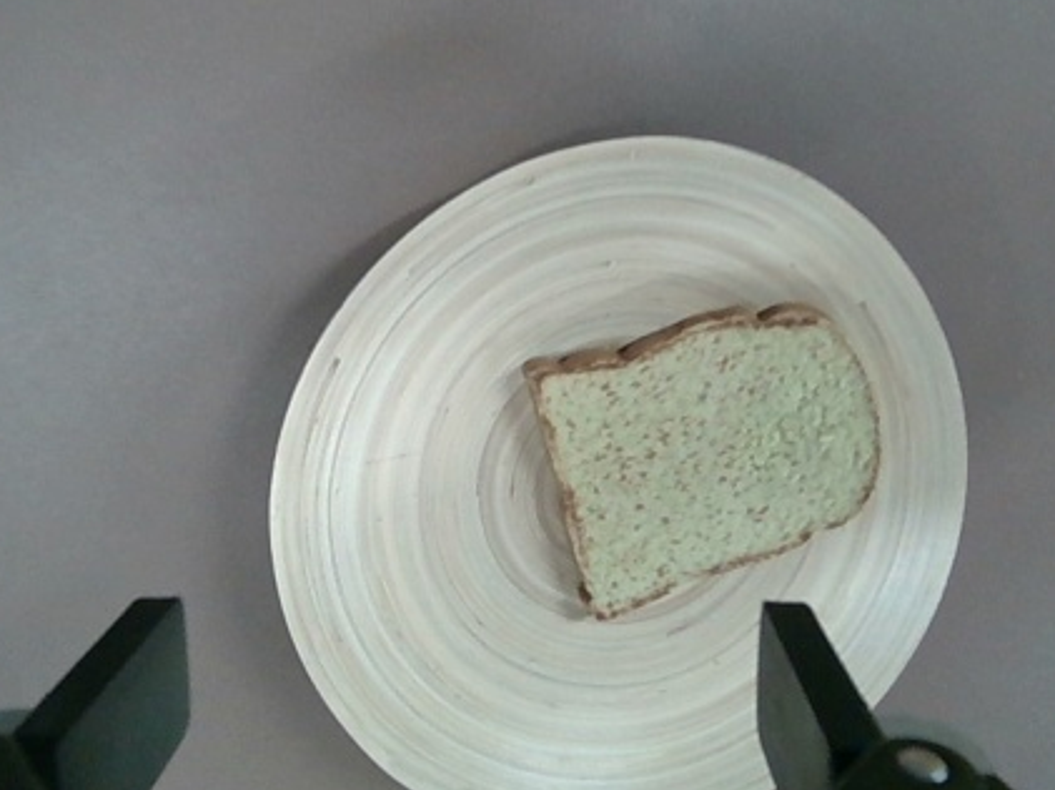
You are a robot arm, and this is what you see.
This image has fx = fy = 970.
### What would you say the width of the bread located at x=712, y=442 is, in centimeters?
14.3 cm

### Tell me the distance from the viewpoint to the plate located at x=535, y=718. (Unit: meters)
0.432 m

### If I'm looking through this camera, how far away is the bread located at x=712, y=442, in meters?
0.417 m

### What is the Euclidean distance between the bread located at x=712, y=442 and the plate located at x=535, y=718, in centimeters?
14.8 cm

